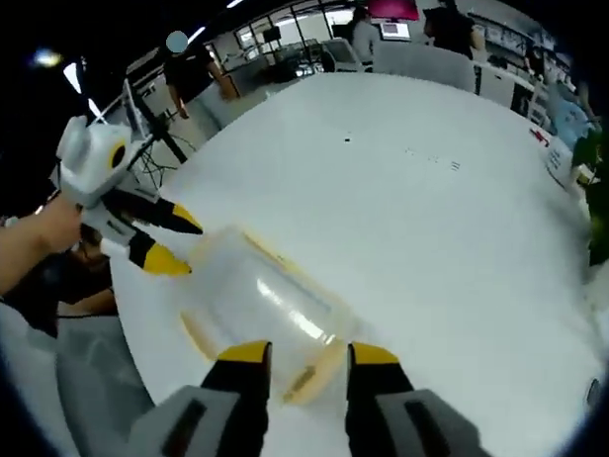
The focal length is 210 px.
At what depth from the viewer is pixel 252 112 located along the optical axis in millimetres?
663

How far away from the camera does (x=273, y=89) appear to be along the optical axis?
326.2cm

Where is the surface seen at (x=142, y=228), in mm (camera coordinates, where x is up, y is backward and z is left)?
(10, -441, 439)

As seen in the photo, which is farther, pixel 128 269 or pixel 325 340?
pixel 128 269

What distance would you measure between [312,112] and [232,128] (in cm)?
28.5

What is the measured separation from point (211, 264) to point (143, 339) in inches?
7.92

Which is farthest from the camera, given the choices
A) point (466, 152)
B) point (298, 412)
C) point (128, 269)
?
point (128, 269)

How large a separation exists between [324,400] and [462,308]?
17.3cm

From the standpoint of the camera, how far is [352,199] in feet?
0.95

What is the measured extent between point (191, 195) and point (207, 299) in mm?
281

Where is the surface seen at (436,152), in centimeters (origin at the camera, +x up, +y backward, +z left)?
(14.1, -30.4, -23.7)

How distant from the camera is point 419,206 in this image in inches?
9.92

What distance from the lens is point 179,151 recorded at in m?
0.74

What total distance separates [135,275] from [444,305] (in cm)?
55.4

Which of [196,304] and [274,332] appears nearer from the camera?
[274,332]

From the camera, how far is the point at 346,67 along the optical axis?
140.1cm

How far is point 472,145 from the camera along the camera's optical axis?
0.968 feet

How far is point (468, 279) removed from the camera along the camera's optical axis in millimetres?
178

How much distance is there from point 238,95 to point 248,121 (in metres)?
4.00

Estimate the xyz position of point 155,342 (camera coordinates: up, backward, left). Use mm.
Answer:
(-180, -235, 244)

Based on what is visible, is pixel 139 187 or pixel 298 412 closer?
pixel 298 412

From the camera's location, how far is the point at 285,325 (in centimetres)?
21.1

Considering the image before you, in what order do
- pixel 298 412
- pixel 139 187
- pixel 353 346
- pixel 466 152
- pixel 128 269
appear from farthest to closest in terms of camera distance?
pixel 128 269 > pixel 466 152 > pixel 139 187 > pixel 298 412 > pixel 353 346
